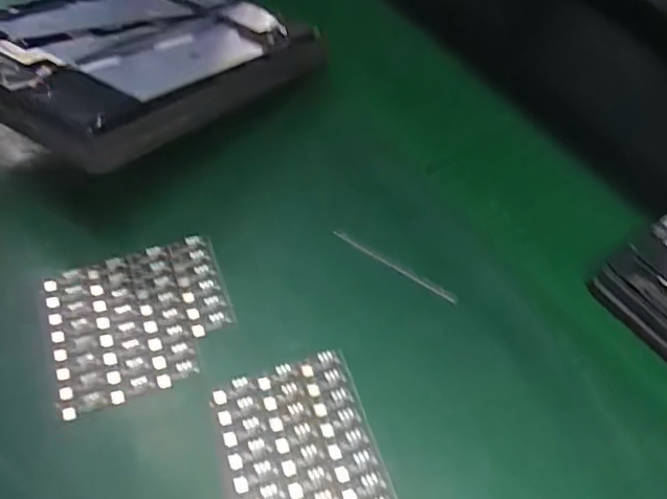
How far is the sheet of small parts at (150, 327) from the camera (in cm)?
39.2
